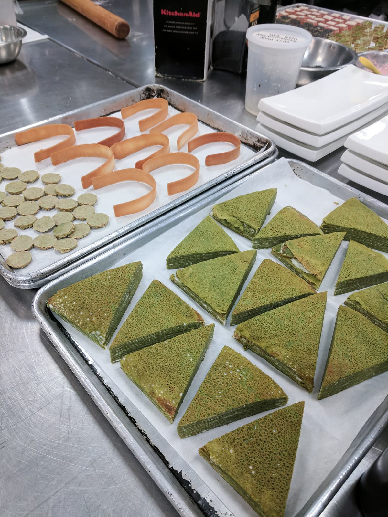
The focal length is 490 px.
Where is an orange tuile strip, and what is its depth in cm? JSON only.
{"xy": [129, 178], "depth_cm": 71.6}
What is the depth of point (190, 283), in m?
0.60
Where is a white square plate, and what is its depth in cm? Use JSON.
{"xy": [299, 146], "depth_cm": 72.9}
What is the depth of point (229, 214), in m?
0.67
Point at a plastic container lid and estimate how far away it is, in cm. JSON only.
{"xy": [278, 37], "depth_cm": 76.5}
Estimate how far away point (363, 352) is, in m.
0.55
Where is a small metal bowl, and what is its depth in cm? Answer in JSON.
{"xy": [324, 60], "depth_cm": 95.3}
